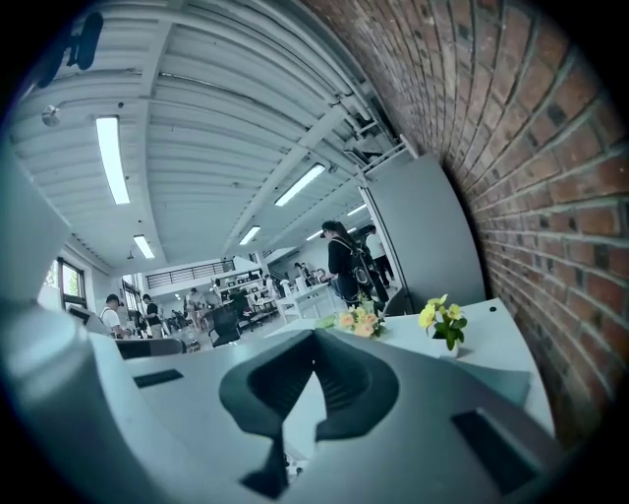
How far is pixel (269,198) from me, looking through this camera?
It's 305.3 cm away.
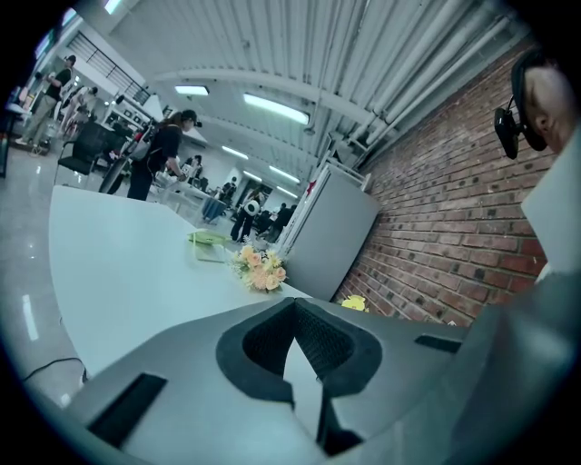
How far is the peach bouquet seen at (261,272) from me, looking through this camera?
It's 41.4 cm away.
